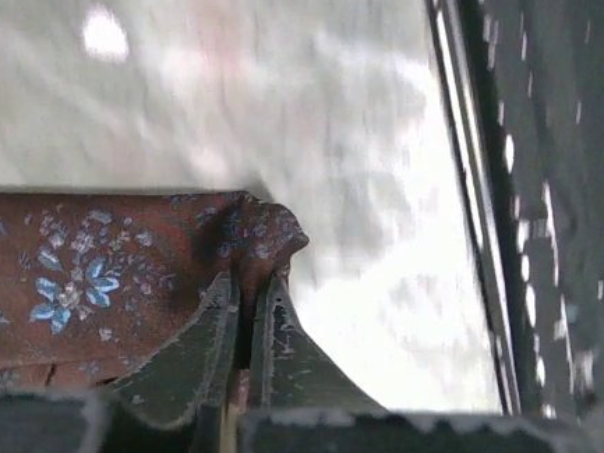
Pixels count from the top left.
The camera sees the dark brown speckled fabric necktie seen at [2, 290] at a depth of 14.9 cm.
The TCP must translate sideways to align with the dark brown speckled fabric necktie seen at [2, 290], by 6.3 cm left.
